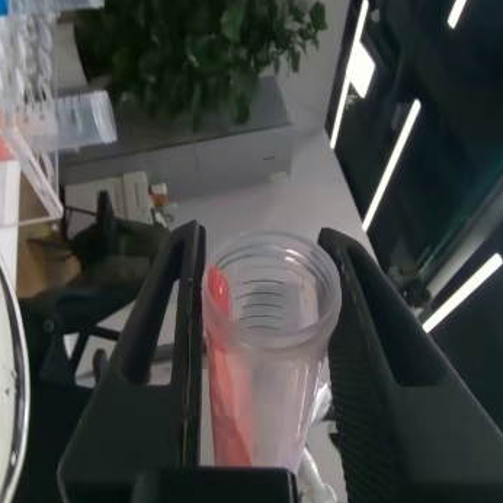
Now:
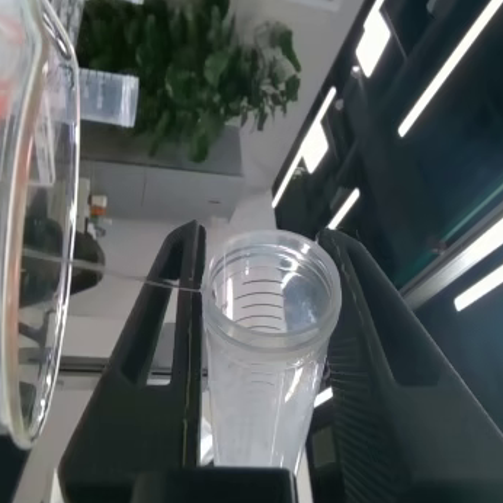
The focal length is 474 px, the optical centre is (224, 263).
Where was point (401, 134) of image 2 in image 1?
[452, 25]
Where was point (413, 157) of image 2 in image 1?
[471, 46]
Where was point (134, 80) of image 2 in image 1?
[101, 95]
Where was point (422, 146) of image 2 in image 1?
[478, 31]
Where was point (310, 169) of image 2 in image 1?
[362, 94]
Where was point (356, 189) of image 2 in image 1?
[416, 100]
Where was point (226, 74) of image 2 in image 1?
[245, 25]
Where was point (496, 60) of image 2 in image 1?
out of view
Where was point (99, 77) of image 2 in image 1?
[68, 103]
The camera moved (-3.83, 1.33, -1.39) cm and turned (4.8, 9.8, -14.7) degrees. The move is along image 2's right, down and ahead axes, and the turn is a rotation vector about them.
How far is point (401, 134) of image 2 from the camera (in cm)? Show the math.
Same point in image 1: (452, 25)
Lens distortion: small
With the camera's turn undone = (452, 25) rotated by (-4.8, -9.8, 14.7) degrees = (396, 135)
Shift in x = 396 - 401 = -5 px, too small to triangulate
Depth by eye ≈ 440.0 cm
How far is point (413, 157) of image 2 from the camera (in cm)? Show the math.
Same point in image 1: (471, 46)
Lens distortion: small
With the camera's turn undone = (471, 46) rotated by (-4.8, -9.8, 14.7) degrees = (407, 158)
Shift in x = 407 - 413 = -6 px, too small to triangulate
Depth by eye ≈ 434.5 cm
